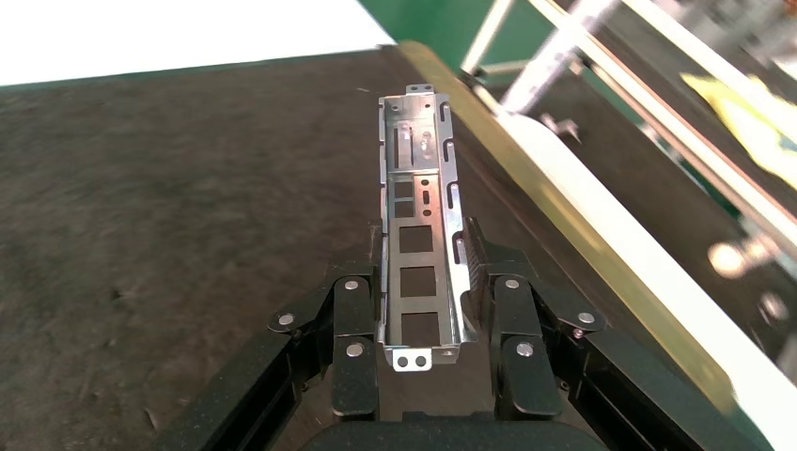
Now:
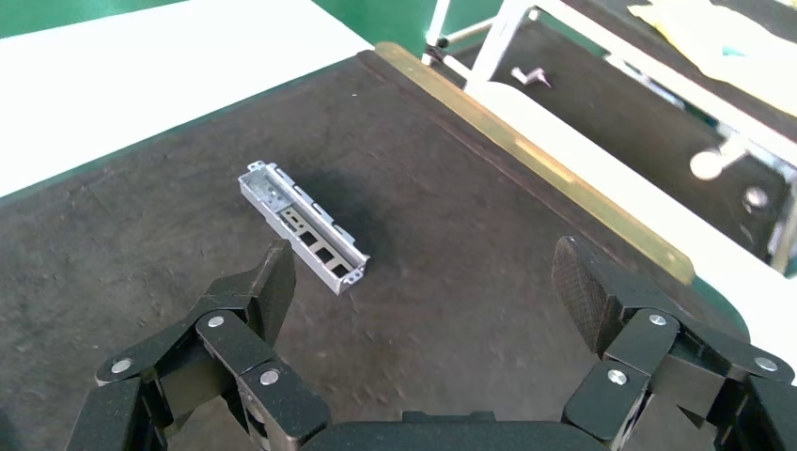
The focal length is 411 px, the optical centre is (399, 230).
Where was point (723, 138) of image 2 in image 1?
[746, 234]
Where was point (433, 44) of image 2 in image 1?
[467, 71]
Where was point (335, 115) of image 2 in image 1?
[334, 107]
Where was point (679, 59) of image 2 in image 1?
[729, 141]
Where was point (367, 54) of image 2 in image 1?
[388, 50]
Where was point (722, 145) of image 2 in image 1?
[745, 241]
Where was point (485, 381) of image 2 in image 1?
out of view
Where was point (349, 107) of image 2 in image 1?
[352, 102]
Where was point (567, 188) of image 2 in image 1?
[593, 257]
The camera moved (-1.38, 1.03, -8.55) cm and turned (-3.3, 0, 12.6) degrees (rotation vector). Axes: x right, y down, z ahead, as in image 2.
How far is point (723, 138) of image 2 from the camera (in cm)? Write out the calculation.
In image 1: (746, 234)
Lens distortion: small
With the camera's turn undone = (746, 234) rotated by (3.3, 0, -12.6) degrees = (738, 134)
Parallax in x = 738 - 723 = 15 px
Pixels from centre = 738 - 399 = 339 px
Depth = (focal length * move right - pixels from centre * move ahead) / parallax = (411 * (-1.38) - 339 * (-8.55)) / 15 = (-567.18 - (-2898.45)) / 15 = 2331.27 / 15 = 155.4 cm
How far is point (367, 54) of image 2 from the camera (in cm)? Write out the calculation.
In image 1: (388, 50)
Lens distortion: small
With the camera's turn undone = (388, 50) rotated by (3.3, 0, -12.6) degrees = (345, 28)
Parallax in y = 28 - 54 = -26 px
Pixels from centre = 28 - 230 = -202 px
Depth = (focal length * move down - pixels from centre * move ahead) / parallax = (411 * 1.03 - (-202) * (-8.55)) / (-26) = (423.33 - 1727.1) / (-26) = -1303.77 / (-26) = 50.1 cm
